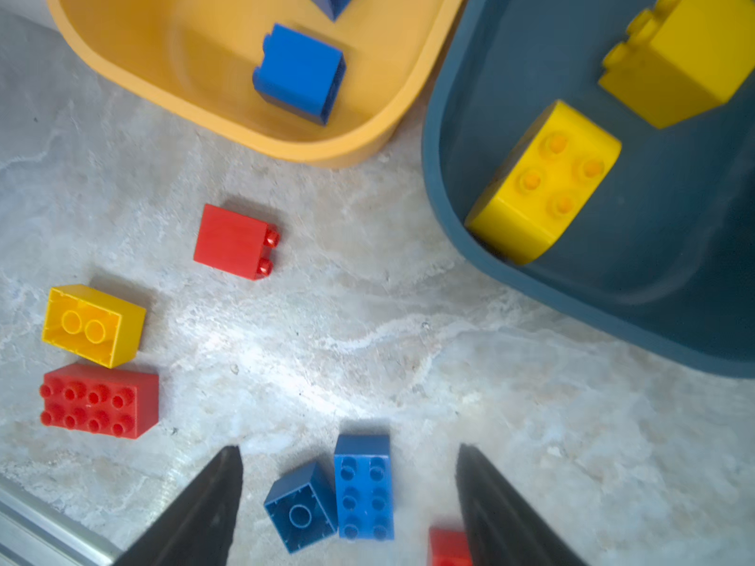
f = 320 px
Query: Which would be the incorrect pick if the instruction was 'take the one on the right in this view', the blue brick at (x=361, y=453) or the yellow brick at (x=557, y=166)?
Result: The blue brick.
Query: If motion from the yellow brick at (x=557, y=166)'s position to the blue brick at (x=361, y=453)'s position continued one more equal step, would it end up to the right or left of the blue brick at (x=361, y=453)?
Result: Left.
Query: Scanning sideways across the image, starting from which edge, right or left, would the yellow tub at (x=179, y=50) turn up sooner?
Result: Left.
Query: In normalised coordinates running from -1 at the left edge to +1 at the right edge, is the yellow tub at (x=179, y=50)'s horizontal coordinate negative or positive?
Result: Negative.
